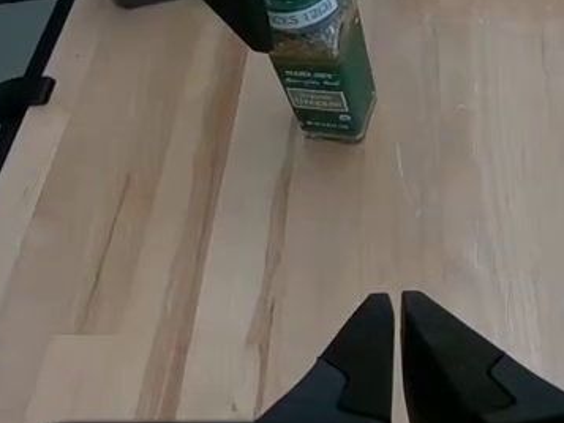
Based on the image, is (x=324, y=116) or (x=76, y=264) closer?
(x=324, y=116)

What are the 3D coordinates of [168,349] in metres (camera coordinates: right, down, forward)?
(-0.063, 0.078, 0.295)

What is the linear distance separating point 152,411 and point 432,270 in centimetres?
16.9

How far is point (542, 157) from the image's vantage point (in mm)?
280

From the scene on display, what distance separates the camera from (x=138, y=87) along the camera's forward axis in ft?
1.349

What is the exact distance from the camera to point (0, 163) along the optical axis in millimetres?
415

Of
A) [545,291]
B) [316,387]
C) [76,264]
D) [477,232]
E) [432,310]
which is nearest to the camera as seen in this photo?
[316,387]

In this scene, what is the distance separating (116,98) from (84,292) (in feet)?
0.525

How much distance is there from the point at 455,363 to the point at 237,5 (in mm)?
192

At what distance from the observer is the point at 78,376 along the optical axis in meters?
0.305

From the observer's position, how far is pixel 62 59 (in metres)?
0.457

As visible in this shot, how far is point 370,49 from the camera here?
14.13 inches

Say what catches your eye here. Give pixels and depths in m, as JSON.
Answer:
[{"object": "jar", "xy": [316, 41], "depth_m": 0.257}]

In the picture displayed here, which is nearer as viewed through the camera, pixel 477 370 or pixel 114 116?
pixel 477 370

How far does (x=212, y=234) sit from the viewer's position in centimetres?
32.4

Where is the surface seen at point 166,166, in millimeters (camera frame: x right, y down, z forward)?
(-77, -31, 362)

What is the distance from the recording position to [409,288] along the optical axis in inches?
10.57

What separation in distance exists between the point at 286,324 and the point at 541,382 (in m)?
0.222
